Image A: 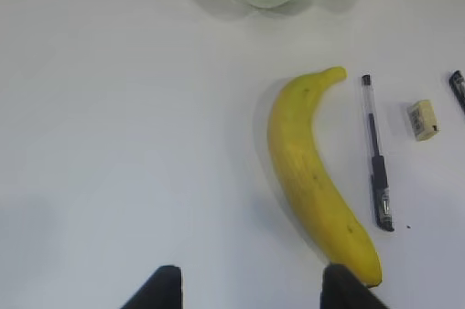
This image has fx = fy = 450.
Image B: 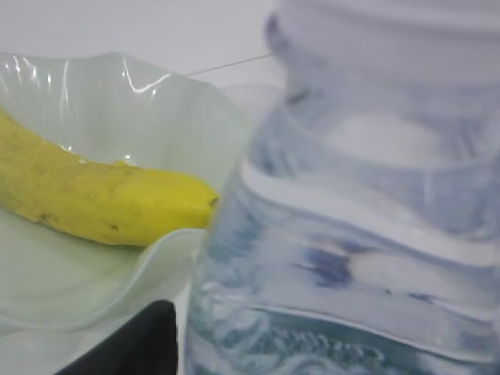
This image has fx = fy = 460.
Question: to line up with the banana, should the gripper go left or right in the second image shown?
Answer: left

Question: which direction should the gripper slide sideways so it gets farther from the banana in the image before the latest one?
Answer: left

